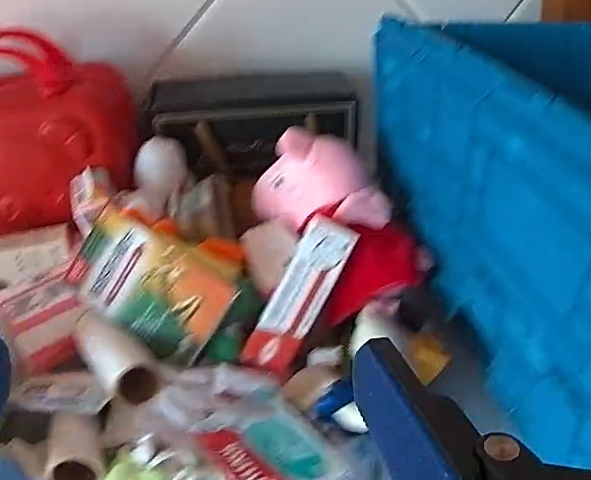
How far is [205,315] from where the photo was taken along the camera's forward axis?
418 mm

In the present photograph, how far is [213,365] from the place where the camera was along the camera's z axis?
0.43 meters

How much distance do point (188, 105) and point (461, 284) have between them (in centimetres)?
39.3

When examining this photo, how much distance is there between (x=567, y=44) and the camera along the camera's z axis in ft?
1.90

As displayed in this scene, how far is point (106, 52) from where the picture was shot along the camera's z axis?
2.190 ft

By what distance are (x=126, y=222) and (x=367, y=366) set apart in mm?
354

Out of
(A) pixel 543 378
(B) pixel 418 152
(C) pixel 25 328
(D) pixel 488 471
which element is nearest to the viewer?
(D) pixel 488 471

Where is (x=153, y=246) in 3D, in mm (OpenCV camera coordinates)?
(-119, 6, 426)

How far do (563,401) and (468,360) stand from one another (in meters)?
0.21

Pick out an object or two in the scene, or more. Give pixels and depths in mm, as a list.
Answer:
- red toy case [19, 146]: 526 mm
- red dress [380, 267]: 445 mm
- dark box [252, 120]: 636 mm

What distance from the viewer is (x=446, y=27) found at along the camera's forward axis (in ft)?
1.72

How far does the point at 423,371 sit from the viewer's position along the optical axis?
0.45m

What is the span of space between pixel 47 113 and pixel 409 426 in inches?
21.49

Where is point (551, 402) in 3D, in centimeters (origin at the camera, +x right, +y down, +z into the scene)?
(18.6, 11.4, 32.5)

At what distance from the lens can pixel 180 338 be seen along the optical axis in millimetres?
419

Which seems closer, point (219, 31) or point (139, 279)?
point (139, 279)

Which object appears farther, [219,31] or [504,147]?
[219,31]

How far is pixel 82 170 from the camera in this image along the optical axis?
0.56 meters
